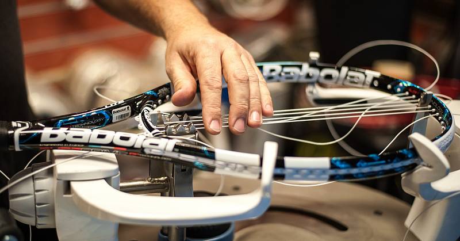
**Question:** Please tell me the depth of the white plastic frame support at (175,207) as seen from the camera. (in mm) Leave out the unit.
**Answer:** 746

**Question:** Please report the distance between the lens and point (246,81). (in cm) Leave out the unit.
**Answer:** 89.3

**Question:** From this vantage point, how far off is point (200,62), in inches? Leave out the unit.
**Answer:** 36.1

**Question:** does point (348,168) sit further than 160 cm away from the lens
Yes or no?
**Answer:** No.

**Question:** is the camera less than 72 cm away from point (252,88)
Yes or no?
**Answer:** No.

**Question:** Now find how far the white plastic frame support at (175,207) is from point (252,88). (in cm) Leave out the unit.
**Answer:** 21.4

